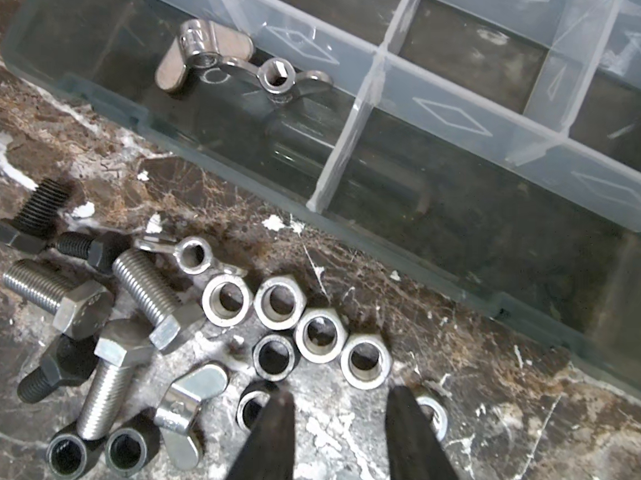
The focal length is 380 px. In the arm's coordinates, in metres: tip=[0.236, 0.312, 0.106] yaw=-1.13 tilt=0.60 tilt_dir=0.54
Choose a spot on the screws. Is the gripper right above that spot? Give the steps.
Screws: pixel (146, 294)
Going straight down, the gripper lands at: (349, 334)
Gap right in the picture: about -0.096 m
Gap up in the picture: about 0.017 m
Picture right, in the arm's axes = (cos(yaw), sin(yaw)) = (cos(-1.13), sin(-1.13)) = (0.427, -0.904)
Picture up, in the arm's axes = (-sin(yaw), cos(yaw)) = (0.904, 0.427)
Move = gap right * picture right + gap up * picture up = -0.096 * (0.427, -0.904) + 0.017 * (0.904, 0.427) = (-0.026, 0.094) m
Target = tip + move = (0.236, 0.312) + (-0.026, 0.094) = (0.210, 0.406) m
Distance to move = sqrt((-0.026)^2 + 0.094^2) = 0.098 m
Lined up (within 0.02 m)? 0.098 >= 0.02, so no
